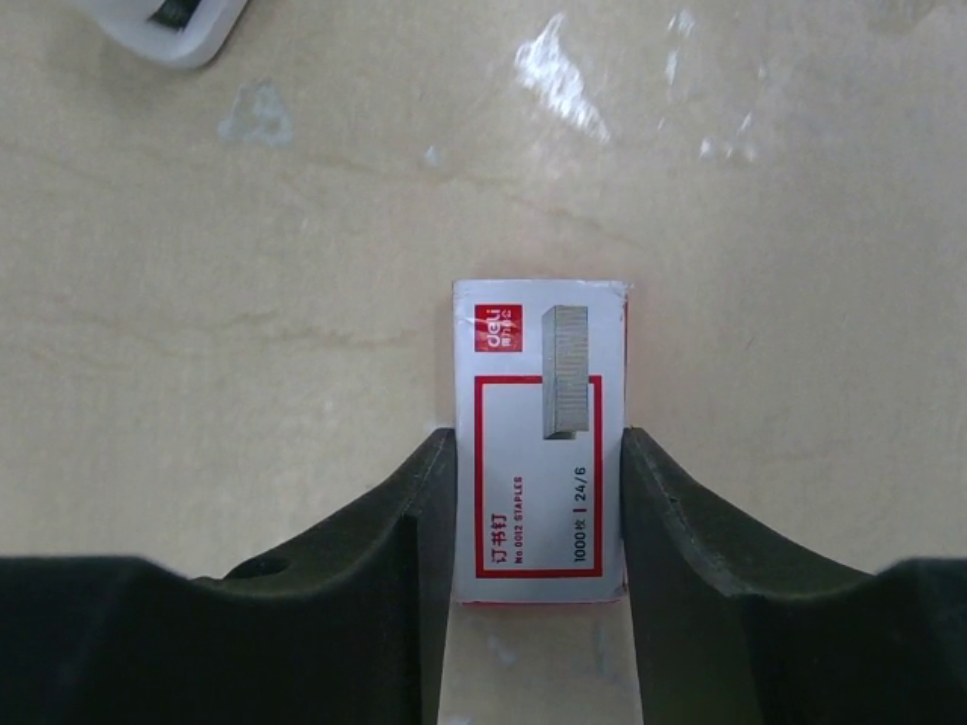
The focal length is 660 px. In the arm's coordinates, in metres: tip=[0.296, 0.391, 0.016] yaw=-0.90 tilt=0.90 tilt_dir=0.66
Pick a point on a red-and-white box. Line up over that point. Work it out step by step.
Red-and-white box: pixel (537, 325)
Going straight down, the gripper lands at: (540, 440)
Offset right in the picture ≈ -0.001 m
Offset up in the picture ≈ 0.026 m
Picture right, in the arm's axes = (cos(yaw), sin(yaw)) = (cos(-0.90), sin(-0.90)) = (0.622, -0.783)
Picture up, in the arm's axes = (-sin(yaw), cos(yaw)) = (0.783, 0.622)
Move = offset right * picture right + offset up * picture up = -0.001 * (0.622, -0.783) + 0.026 * (0.783, 0.622) = (0.020, 0.017) m
Target = tip + move = (0.296, 0.391) + (0.020, 0.017) = (0.316, 0.408) m
Distance to move = sqrt(0.020^2 + 0.017^2) = 0.026 m
Lined up before moving (within 0.02 m)? 0.026 >= 0.02, so no
